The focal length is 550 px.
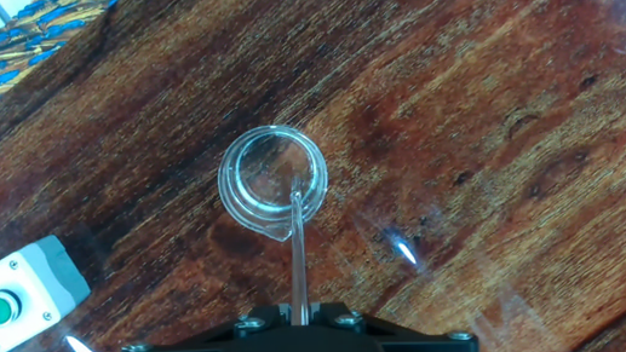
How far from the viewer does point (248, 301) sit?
0.549m

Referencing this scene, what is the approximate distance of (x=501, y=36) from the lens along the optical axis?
0.528m

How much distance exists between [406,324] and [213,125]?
0.907ft

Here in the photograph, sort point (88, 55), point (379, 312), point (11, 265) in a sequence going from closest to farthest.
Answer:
1. point (11, 265)
2. point (88, 55)
3. point (379, 312)

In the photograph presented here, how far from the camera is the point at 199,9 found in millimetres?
517

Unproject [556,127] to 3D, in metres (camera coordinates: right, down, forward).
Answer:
(0.237, -0.047, 0.540)

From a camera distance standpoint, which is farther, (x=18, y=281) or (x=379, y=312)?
(x=379, y=312)

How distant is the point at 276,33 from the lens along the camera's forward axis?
521mm

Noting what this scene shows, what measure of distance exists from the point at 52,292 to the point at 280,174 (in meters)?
0.225

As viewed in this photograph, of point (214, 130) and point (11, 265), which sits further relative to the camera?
point (214, 130)

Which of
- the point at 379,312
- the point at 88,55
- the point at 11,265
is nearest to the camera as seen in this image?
the point at 11,265

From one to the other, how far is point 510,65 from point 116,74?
378 millimetres

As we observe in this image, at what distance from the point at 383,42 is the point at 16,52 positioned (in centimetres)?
34.8

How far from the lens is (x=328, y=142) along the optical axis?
1.752 feet

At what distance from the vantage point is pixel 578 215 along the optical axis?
21.66 inches

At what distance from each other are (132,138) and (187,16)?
0.421 feet

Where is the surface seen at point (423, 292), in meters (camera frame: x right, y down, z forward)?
(0.111, 0.117, 0.554)

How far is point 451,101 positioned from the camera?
0.534 meters

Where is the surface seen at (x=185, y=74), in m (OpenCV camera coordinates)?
(-0.122, -0.098, 0.523)

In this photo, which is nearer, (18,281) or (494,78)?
(18,281)

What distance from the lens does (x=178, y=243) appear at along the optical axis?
21.28 inches

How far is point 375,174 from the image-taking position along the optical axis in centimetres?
53.9

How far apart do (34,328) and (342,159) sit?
0.314 m
